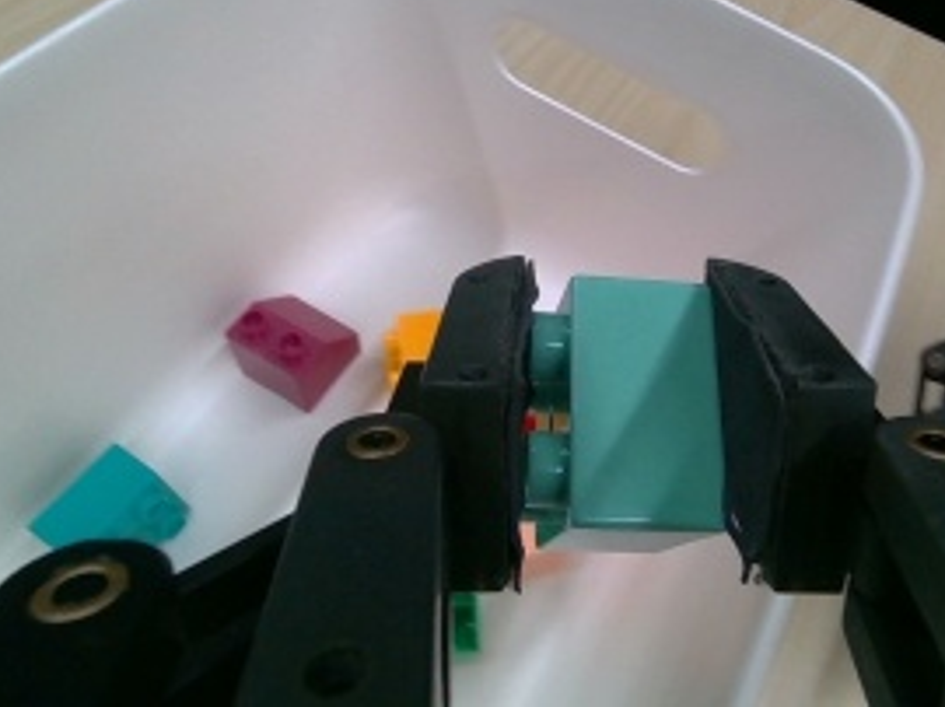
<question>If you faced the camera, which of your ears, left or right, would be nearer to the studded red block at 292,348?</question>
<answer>Right.</answer>
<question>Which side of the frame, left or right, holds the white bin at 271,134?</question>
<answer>Left.</answer>
